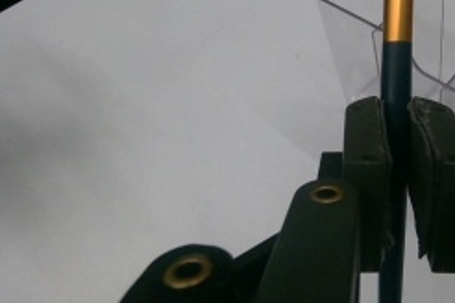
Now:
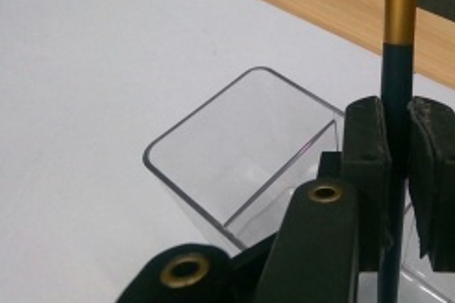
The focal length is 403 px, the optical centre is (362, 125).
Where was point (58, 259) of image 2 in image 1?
[230, 109]
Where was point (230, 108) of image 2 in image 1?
out of view
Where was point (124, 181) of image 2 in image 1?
[267, 61]
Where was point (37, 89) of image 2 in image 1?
[193, 3]
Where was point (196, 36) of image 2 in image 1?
out of view
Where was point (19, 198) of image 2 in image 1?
[196, 73]
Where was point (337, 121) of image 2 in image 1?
out of view
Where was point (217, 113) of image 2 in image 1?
out of view
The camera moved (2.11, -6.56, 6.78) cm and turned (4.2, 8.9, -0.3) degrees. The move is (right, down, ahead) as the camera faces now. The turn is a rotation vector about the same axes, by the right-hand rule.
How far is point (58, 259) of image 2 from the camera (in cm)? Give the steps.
In image 1: (230, 109)
Lens distortion: small
With the camera's turn undone = (230, 109) rotated by (-4.2, -8.9, 0.3) degrees = (156, 138)
Shift in y = 138 - 259 = -121 px
Pixels from centre = 138 - 125 = 13 px
Depth = (focal length * move down - pixels from centre * move ahead) / shift = (403 * (-6.56) - 13 * 6.78) / (-121) = (-2643.68 - 88.14) / (-121) = -2731.82 / (-121) = 22.6 cm
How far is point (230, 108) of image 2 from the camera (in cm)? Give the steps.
In image 1: out of view, so can't triangulate
Depth by eye ~ 16.8 cm
